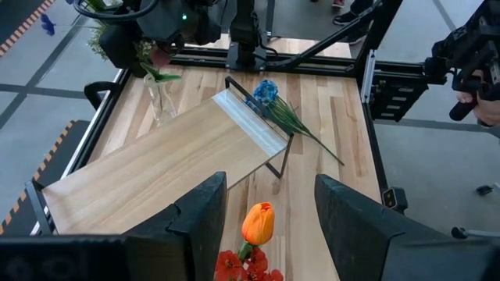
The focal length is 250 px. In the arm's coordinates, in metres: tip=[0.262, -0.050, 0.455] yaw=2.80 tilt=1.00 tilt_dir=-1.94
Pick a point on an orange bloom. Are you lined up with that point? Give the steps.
Orange bloom: pixel (258, 227)
Going straight down, the gripper lands: below the image
Error right in the image ≈ 0.002 m
Error up in the image ≈ 0.036 m
Image right, in the arm's axes = (cos(yaw), sin(yaw)) = (cos(2.80), sin(2.80)) = (-0.942, 0.335)
Image up, in the arm's axes = (-sin(yaw), cos(yaw)) = (-0.335, -0.942)
Move = error right · image right + error up · image up = 0.002 · (-0.942, 0.335) + 0.036 · (-0.335, -0.942) = (-0.014, -0.033) m
Goal = tip + move = (0.262, -0.050) + (-0.014, -0.033) = (0.248, -0.083) m
Distance to move = √((-0.014)² + (-0.033)²) = 0.036 m
Lined up (within 0.02 m)? 0.036 ≥ 0.02, so no
